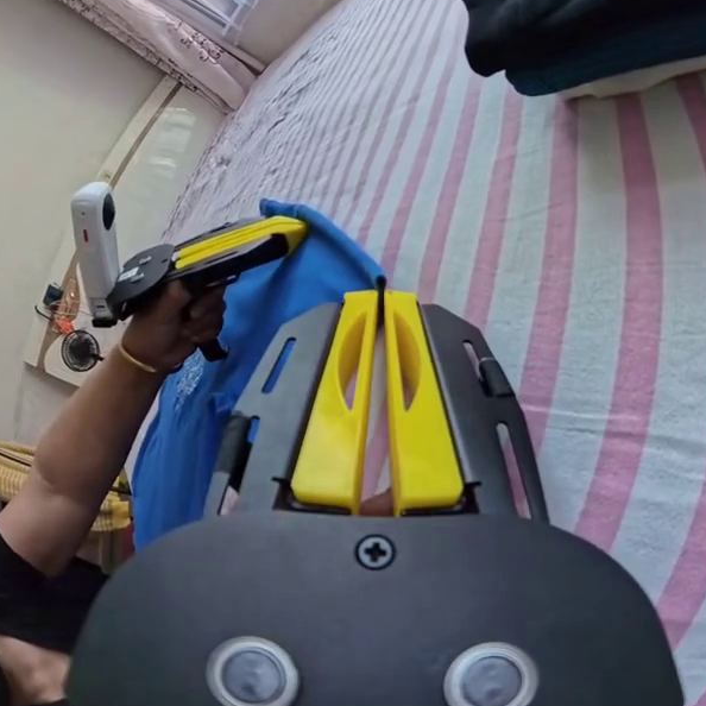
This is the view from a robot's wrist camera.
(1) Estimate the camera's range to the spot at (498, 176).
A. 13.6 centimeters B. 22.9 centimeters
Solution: B
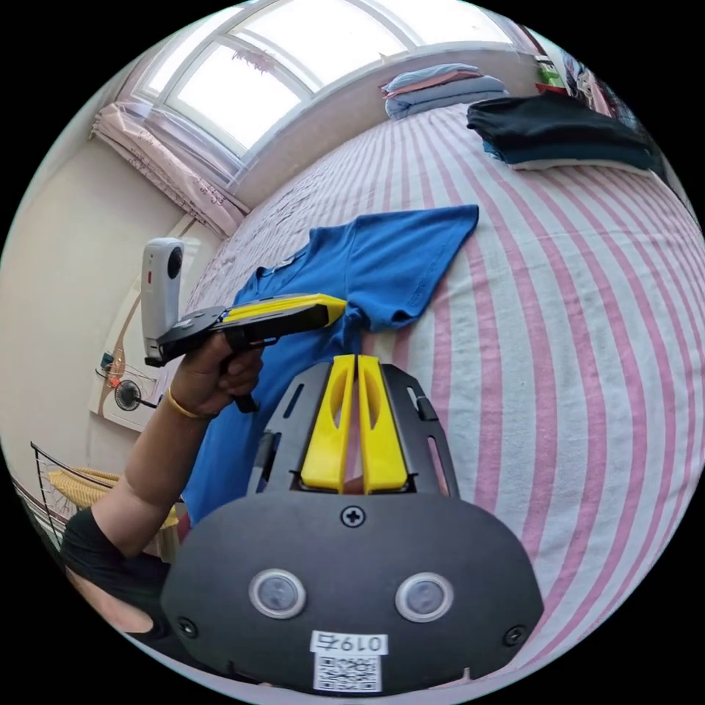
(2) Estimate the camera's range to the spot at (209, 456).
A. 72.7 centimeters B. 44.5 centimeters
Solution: B
